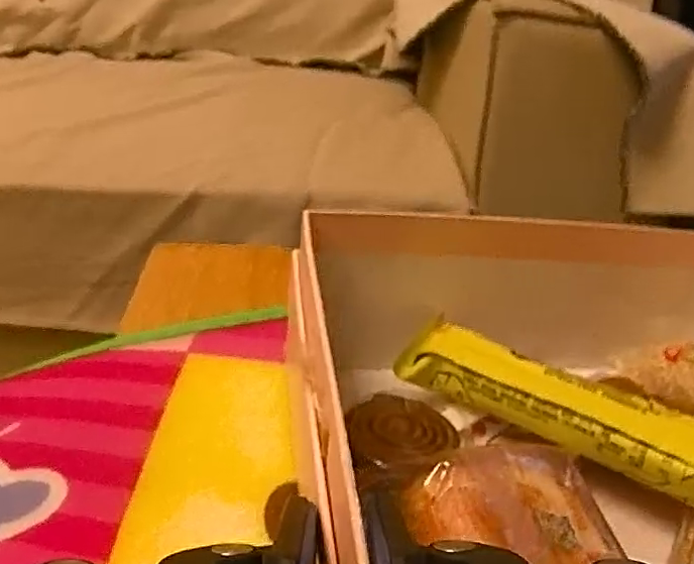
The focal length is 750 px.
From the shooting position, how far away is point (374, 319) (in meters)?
0.285

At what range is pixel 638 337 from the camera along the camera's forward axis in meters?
0.299

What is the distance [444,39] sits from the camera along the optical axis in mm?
901

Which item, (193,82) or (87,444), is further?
(193,82)

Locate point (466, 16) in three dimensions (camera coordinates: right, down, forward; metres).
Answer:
(0.132, -0.295, 0.798)

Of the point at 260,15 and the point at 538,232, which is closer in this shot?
the point at 538,232

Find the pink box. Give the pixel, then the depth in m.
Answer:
(687, 261), 0.290 m

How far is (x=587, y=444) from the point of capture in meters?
0.220

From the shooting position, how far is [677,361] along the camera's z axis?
26.7cm

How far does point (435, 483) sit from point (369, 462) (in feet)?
0.125

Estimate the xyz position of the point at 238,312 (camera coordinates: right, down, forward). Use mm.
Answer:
(-48, 13, 336)

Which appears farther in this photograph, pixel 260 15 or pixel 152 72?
pixel 260 15

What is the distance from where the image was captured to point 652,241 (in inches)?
11.25

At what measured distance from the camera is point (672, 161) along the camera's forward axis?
0.739 metres

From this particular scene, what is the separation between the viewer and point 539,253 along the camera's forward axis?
283mm

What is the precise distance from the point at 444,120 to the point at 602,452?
734mm

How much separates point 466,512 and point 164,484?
0.096 meters

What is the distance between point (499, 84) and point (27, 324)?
0.570m
